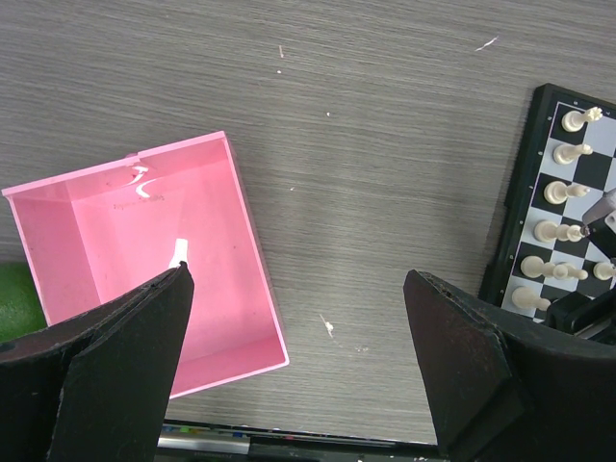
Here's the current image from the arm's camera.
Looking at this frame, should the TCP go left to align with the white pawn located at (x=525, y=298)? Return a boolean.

False

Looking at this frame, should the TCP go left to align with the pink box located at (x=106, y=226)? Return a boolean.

True

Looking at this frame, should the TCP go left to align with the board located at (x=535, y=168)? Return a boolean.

False

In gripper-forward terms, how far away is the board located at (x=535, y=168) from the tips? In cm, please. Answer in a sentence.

In the gripper's forward direction, the gap from the tips to the board located at (x=535, y=168) measures 17.1 centimeters.

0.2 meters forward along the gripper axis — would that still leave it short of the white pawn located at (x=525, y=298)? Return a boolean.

False

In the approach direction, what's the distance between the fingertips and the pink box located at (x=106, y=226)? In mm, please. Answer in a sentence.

The approach-axis offset between the TCP and the pink box located at (x=106, y=226) is 128 millimeters.

